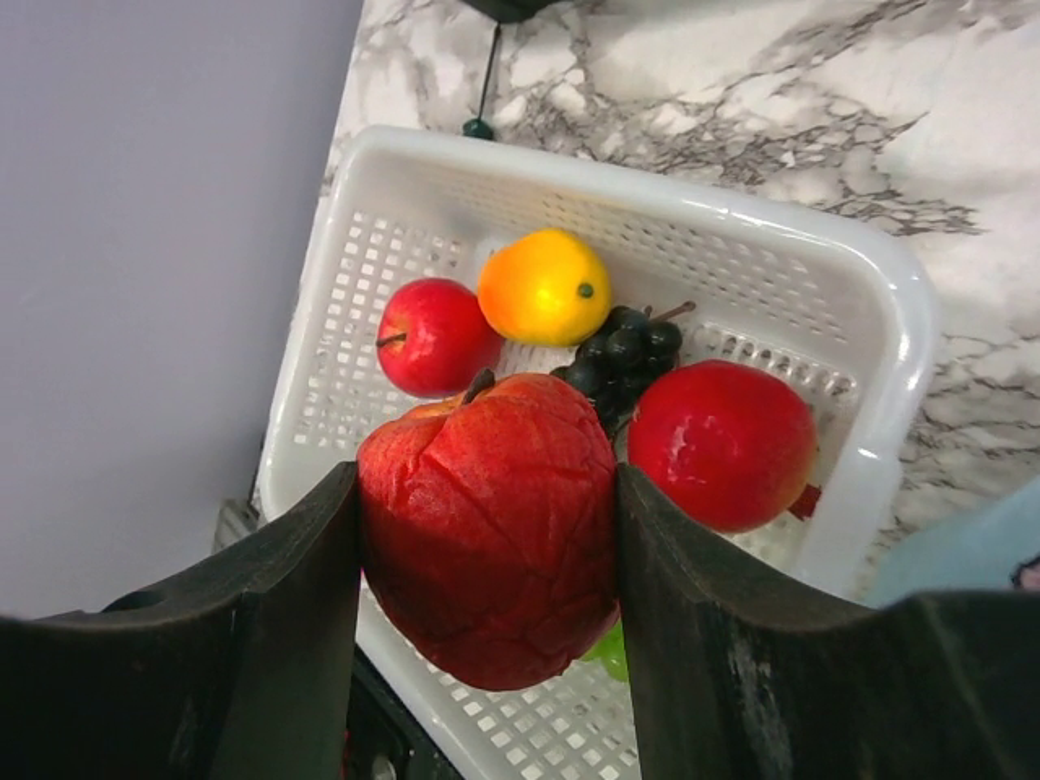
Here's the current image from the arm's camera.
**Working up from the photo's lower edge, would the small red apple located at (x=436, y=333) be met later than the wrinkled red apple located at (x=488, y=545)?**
yes

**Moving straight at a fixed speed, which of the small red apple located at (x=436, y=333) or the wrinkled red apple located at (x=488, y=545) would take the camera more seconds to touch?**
the small red apple

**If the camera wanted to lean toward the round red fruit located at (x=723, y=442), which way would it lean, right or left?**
right

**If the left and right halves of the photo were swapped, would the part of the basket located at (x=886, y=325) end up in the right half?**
no

